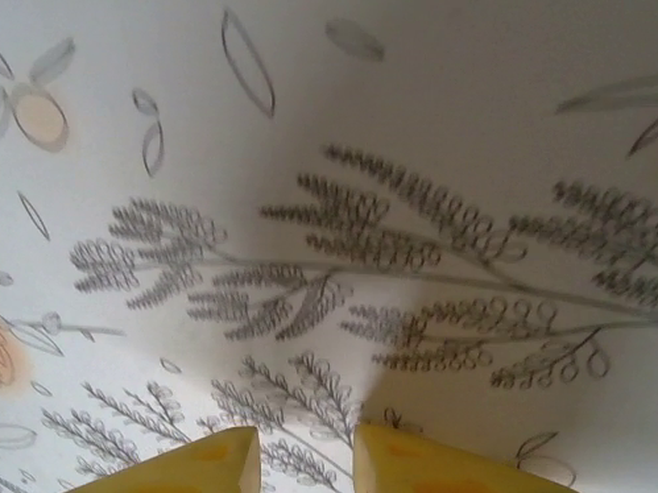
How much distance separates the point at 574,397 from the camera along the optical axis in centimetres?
7.9

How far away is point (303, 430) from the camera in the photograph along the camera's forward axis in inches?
3.80

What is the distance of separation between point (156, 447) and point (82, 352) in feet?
0.09

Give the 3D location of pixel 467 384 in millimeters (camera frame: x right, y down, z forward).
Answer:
(22, 22, 82)

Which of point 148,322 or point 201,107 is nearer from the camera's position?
point 201,107

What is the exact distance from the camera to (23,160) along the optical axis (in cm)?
7.9

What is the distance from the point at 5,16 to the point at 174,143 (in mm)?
28

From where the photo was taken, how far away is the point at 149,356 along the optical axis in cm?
9.6

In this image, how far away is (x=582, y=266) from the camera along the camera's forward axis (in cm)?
6.8

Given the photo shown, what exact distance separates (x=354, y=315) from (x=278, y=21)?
1.70 inches

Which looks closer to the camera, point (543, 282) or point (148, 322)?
point (543, 282)

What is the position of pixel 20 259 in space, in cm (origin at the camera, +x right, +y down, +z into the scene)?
(-5.7, 0.2, 9.1)

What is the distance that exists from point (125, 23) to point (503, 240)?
56 mm

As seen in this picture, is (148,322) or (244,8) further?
(148,322)

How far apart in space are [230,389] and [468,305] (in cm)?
4.7

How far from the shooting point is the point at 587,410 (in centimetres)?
7.9

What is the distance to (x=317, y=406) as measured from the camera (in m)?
0.09

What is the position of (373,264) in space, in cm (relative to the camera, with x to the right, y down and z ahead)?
(0.6, 0.3, 7.5)

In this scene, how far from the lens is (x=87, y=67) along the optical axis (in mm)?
69

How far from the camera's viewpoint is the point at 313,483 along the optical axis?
104mm

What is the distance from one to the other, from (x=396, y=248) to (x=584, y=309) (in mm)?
27
